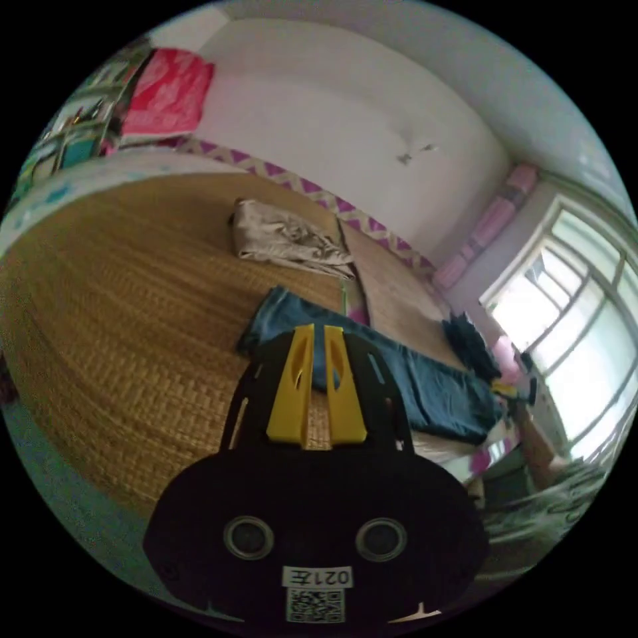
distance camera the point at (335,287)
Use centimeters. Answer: The camera is 53.8 cm from the point at (335,287).
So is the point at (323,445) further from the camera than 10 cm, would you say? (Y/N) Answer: Y
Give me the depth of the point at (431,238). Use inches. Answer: The depth is 70.3 in.
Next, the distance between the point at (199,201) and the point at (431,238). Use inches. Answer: Around 85.9 in.
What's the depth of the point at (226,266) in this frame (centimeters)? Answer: Approximately 34.9 cm.
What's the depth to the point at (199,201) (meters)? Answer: 0.472 m or so.
